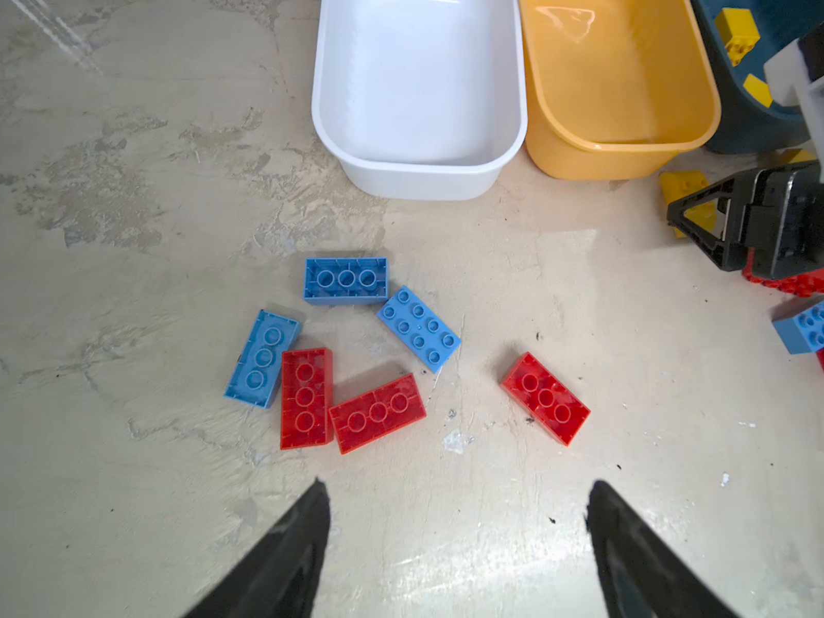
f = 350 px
1. In a vertically flipped version of this photo, is the yellow-orange plastic tub at [620, 82] on the left or right?
Right.
2. Cropping away the half of the image with the yellow-orange plastic tub at [620, 82], which half would be kept, right or left?
Left.
